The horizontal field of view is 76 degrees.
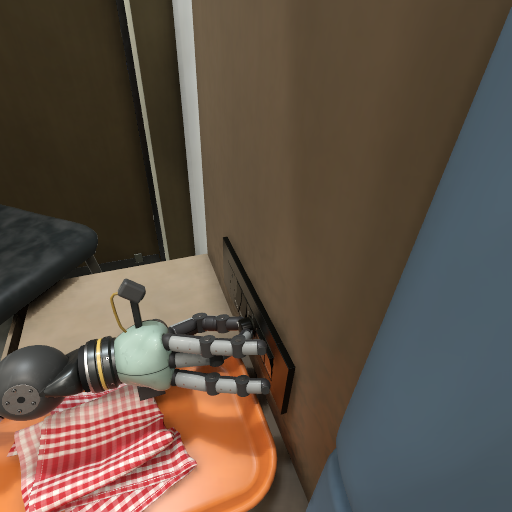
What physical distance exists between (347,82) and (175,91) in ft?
2.674

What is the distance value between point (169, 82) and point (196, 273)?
531 millimetres

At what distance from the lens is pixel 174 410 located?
1.444ft

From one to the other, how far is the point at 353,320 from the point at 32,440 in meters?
0.418

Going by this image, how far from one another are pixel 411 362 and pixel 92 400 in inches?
16.79

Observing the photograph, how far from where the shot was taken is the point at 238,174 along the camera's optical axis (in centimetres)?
39.5

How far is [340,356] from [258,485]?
22.8 centimetres

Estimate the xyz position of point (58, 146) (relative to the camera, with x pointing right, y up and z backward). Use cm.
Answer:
(-54.4, 30.1, -89.4)

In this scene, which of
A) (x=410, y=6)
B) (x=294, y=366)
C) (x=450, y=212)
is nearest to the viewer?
(x=450, y=212)

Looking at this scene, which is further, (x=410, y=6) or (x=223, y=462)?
(x=223, y=462)

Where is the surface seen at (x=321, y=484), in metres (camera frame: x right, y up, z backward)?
(0.050, -0.173, -0.246)

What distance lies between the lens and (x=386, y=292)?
17.6 centimetres

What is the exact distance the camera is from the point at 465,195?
8.7 centimetres

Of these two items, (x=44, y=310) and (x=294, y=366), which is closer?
(x=294, y=366)

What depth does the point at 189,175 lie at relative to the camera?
39.00 inches

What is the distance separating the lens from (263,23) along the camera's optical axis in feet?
0.845

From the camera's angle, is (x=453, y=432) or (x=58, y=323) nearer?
(x=453, y=432)

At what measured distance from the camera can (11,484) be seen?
36.6cm

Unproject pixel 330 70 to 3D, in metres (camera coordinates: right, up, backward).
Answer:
(0.043, 0.107, -0.187)

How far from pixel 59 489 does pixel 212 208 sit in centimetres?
43.0

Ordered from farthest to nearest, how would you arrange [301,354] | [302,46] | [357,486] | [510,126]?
1. [301,354]
2. [302,46]
3. [357,486]
4. [510,126]

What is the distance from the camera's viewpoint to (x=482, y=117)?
8.2 centimetres

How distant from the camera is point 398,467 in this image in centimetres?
12.4
